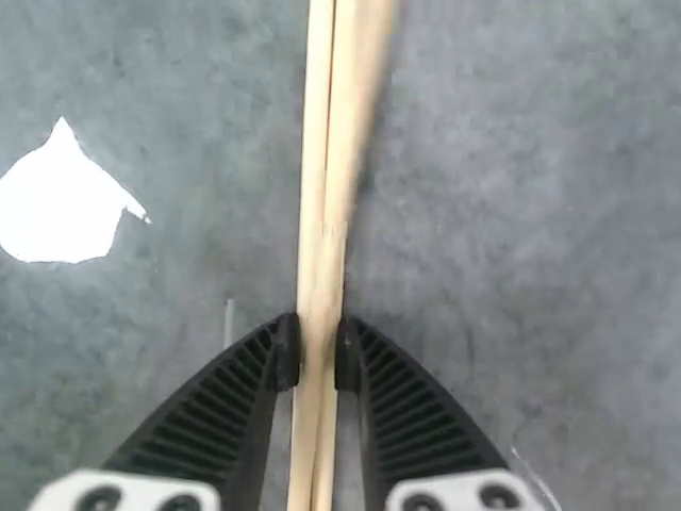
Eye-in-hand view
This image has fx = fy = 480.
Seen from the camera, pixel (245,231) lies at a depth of 4.5 inches.
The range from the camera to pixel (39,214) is 4.5 inches.
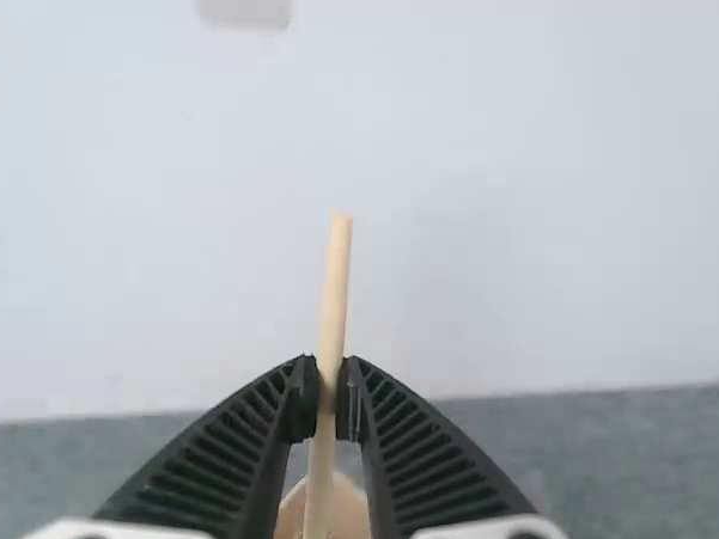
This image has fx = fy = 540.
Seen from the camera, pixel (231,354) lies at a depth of 19.3 inches.
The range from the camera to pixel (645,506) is 16.7 inches.
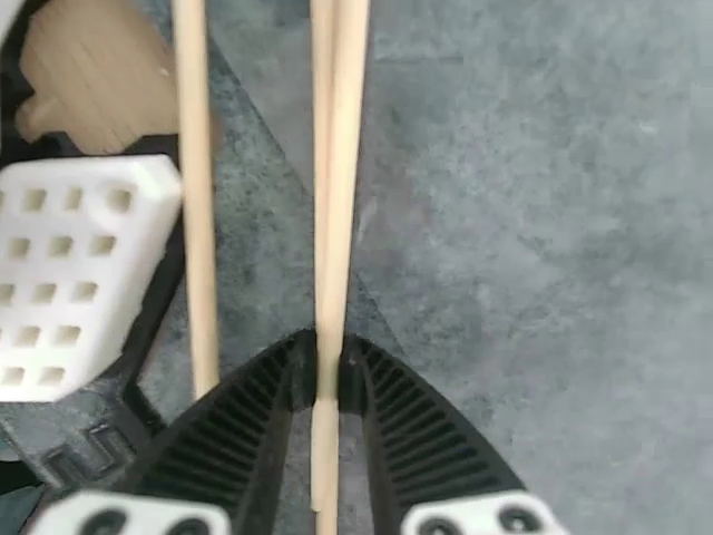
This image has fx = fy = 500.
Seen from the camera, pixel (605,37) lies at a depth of 3.9 inches.
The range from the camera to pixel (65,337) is 4.2 inches.
